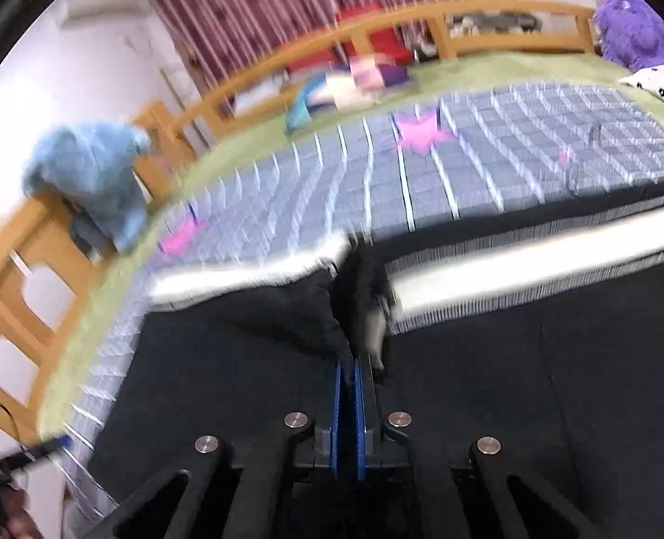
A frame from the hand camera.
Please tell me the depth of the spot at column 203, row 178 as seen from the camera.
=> 84 centimeters
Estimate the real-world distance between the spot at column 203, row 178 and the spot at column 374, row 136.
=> 65 centimeters
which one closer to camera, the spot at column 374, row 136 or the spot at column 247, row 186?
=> the spot at column 374, row 136
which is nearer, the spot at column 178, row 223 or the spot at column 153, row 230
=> the spot at column 178, row 223
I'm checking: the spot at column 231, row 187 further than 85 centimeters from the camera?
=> nope
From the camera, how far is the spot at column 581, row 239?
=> 13 centimeters
